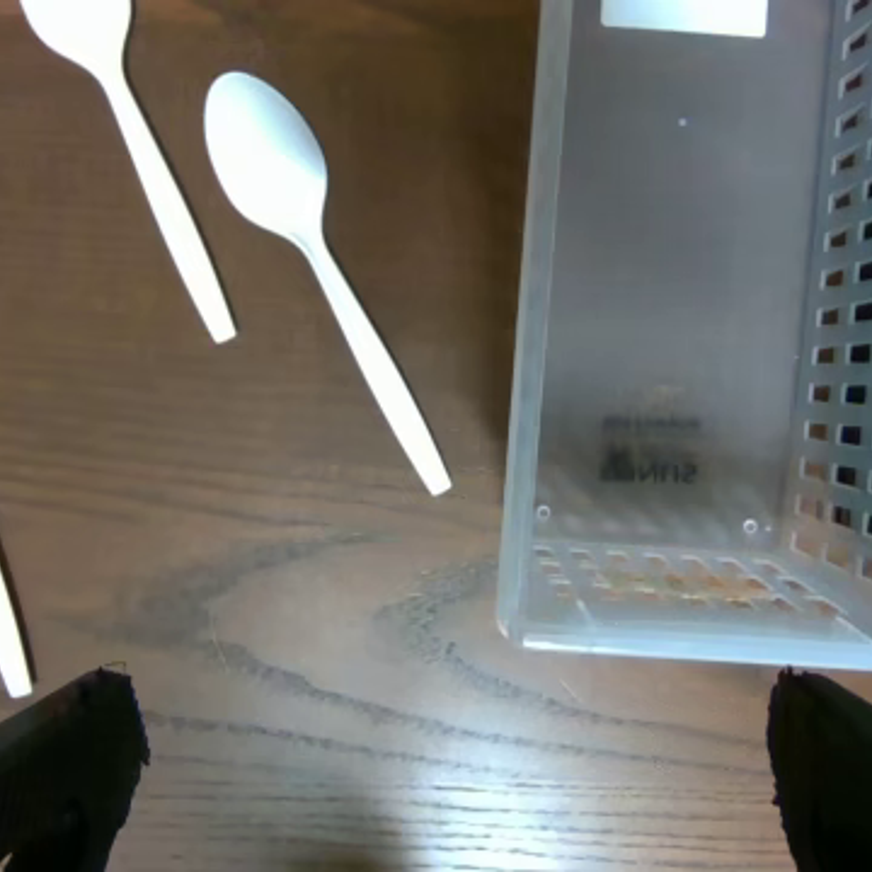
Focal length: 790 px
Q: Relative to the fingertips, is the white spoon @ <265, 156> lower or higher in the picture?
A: Higher
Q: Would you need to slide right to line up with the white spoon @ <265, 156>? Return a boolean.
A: False
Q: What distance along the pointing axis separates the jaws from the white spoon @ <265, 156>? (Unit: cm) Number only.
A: 22.5
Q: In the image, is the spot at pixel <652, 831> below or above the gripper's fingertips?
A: Below
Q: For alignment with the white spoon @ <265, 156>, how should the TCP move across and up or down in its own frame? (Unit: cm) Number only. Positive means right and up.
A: -6.5, 3.9
